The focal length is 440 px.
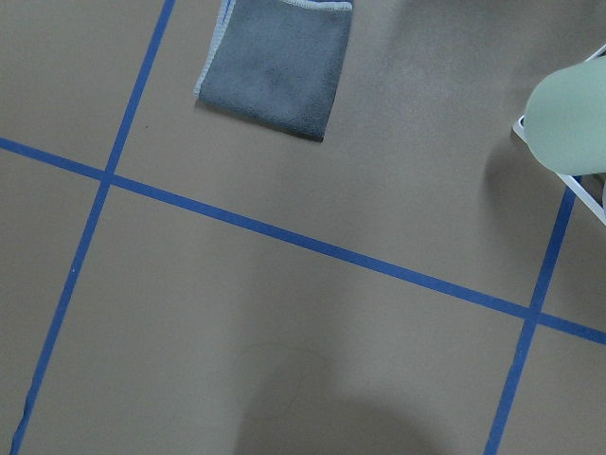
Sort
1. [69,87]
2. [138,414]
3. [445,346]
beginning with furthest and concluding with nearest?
1. [69,87]
2. [138,414]
3. [445,346]

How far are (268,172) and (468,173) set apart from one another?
17.5cm

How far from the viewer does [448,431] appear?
1.202 feet

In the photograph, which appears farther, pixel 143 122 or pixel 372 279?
pixel 143 122

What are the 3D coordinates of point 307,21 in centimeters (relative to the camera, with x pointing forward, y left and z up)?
(39.5, -0.3, 18.5)

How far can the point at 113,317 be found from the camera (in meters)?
0.404

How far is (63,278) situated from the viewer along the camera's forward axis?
41.2cm

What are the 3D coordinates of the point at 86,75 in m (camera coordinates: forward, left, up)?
(0.423, 0.211, 0.146)

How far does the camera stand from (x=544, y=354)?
36.2cm

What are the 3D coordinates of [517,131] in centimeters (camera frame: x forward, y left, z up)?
(37.3, -18.2, 8.1)

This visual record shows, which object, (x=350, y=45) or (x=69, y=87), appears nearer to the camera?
(x=350, y=45)

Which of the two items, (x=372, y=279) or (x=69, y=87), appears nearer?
(x=372, y=279)

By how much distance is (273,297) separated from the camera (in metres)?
0.390

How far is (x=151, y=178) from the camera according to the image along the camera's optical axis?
40.9cm

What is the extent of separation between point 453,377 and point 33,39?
1.662 ft

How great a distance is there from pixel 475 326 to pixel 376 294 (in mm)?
87

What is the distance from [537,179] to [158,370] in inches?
14.64

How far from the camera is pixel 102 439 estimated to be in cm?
39.8

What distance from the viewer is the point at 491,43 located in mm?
383

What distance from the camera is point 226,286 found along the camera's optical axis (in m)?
0.395

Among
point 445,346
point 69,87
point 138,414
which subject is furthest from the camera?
point 69,87

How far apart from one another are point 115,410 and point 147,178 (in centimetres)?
21.4

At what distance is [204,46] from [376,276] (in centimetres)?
26.6
